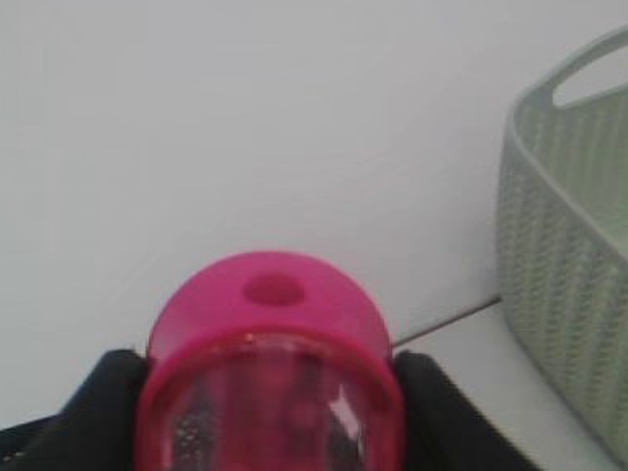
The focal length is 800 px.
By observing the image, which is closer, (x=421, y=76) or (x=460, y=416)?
(x=460, y=416)

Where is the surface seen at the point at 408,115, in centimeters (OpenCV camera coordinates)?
(5.0, -6.4, 43.0)

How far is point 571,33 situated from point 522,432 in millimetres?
283

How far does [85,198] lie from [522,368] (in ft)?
0.676

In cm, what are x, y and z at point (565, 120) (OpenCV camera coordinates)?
(9.5, -4.4, 31.4)

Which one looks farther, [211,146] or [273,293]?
[211,146]

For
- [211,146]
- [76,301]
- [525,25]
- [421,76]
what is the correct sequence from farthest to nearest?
[525,25] → [421,76] → [211,146] → [76,301]

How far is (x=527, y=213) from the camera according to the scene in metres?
0.274

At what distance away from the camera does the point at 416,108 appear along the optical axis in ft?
1.426

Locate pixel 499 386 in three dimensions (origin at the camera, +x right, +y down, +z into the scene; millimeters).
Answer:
(69, 57, 313)

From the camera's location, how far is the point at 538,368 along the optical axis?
0.320 m

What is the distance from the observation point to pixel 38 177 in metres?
0.382

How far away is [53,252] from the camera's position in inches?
13.71

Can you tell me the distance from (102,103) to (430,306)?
0.684 feet

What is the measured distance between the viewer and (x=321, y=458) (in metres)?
0.105

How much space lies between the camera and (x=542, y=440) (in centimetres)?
29.8

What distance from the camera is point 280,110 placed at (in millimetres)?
428

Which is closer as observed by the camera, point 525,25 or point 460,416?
point 460,416

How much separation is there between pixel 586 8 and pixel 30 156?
0.349 meters

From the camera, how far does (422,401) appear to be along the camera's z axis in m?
0.103

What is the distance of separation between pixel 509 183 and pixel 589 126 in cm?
6.3

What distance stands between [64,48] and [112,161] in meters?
0.110

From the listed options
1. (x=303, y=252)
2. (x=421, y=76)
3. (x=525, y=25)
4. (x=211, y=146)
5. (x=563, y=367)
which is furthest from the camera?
(x=525, y=25)
